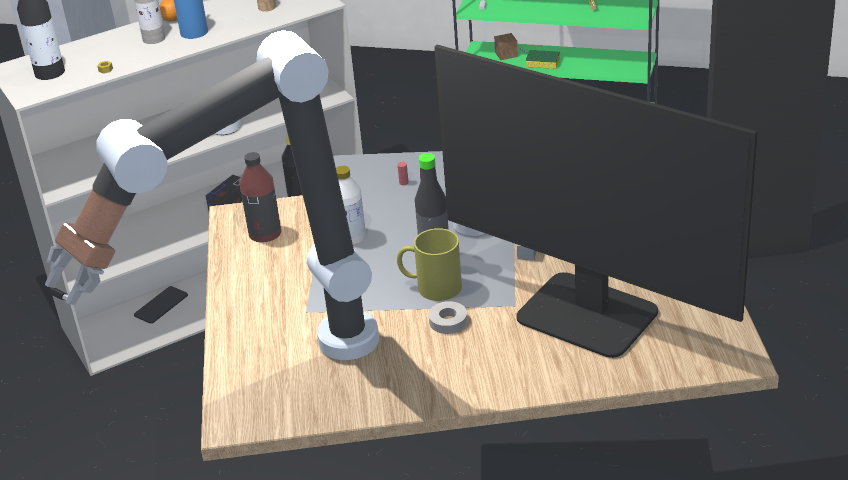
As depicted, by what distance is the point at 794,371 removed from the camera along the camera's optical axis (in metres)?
3.712

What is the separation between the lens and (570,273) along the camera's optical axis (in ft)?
8.694

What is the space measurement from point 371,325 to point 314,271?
161mm

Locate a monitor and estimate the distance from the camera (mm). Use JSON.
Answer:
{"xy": [597, 195], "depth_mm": 2385}

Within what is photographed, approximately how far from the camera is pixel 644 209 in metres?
2.338

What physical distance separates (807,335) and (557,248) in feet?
5.128

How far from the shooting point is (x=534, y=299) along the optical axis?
102.14 inches

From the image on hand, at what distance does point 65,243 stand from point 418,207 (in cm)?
72.6

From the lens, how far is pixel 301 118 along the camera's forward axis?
222.3cm

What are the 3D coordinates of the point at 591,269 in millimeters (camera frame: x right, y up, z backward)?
(297, -52, -2487)

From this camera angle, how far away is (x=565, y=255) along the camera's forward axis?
2.506m

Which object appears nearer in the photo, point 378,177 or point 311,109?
point 311,109

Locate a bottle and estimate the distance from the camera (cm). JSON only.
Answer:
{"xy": [259, 201], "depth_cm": 276.6}

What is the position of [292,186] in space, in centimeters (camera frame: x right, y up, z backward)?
(-37.4, 15.2, -399.3)

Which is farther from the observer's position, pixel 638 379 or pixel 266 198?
pixel 266 198

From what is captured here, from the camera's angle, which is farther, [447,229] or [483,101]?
[447,229]

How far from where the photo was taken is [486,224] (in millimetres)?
2587

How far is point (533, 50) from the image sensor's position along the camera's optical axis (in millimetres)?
4408

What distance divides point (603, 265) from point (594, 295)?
8.7 cm
